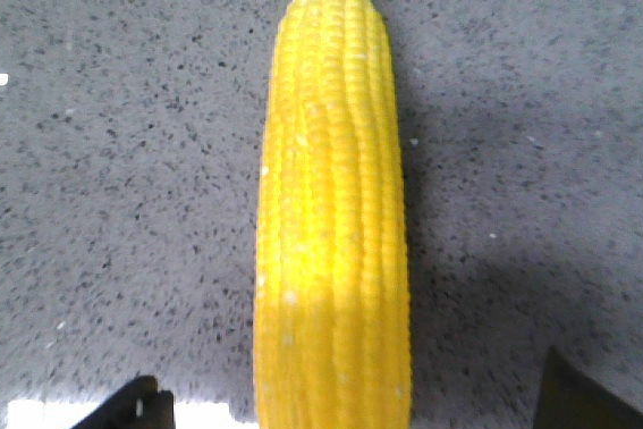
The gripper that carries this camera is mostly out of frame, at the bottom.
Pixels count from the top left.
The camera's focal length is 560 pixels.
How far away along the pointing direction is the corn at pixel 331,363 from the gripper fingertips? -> 1.8 inches
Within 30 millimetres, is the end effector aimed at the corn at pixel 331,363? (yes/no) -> yes
